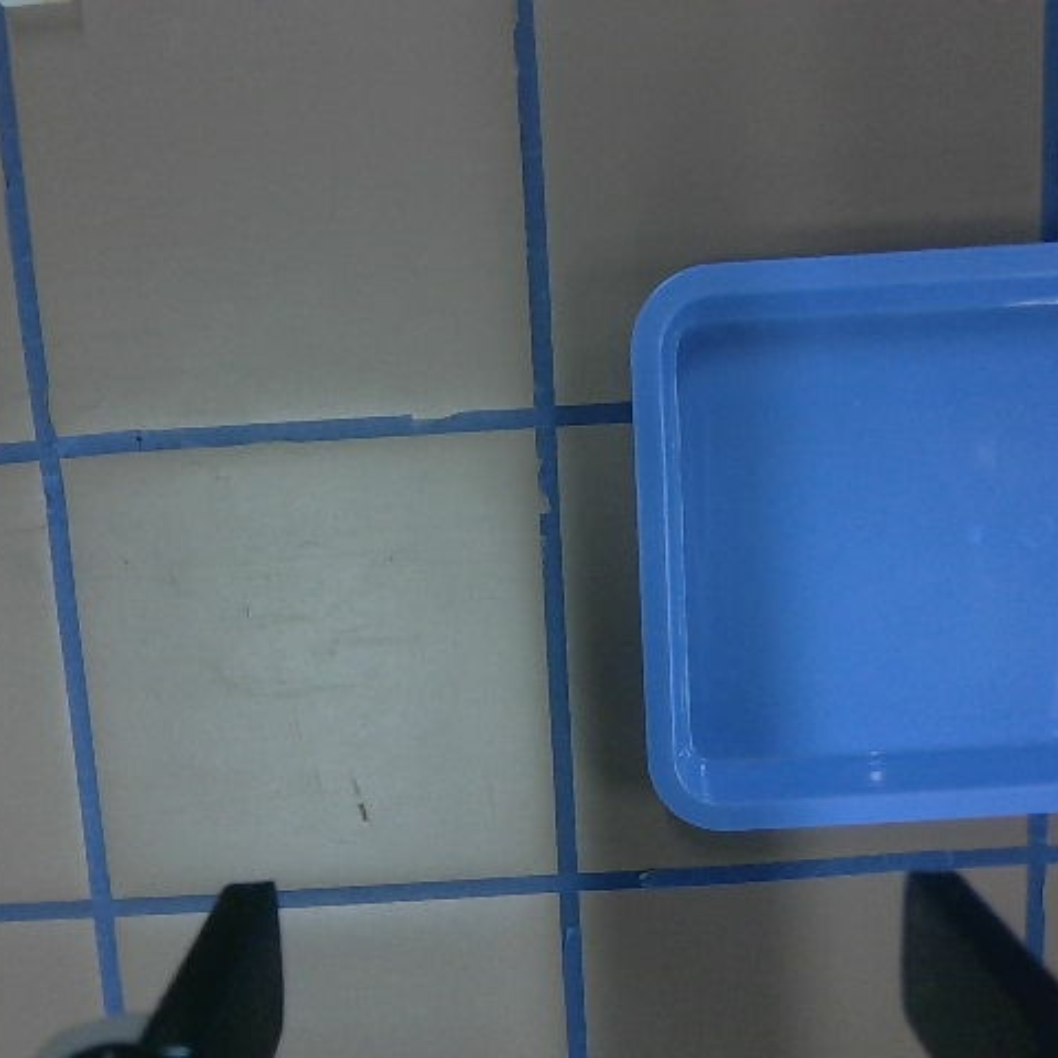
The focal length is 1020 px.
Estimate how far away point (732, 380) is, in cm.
48.7
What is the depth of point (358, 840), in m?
0.52
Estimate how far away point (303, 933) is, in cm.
53.1
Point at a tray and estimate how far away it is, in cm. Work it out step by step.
Pixel: (942, 552)
Edges: (914, 253), (939, 819)
Span in the image = sqrt((939 - 914)**2 + (819 - 253)**2) = 567 px
Real span ~ 26.5 cm
Depth = focal length * real span / span in the image = 1020 * 26.5 / 567 = 47.7 cm
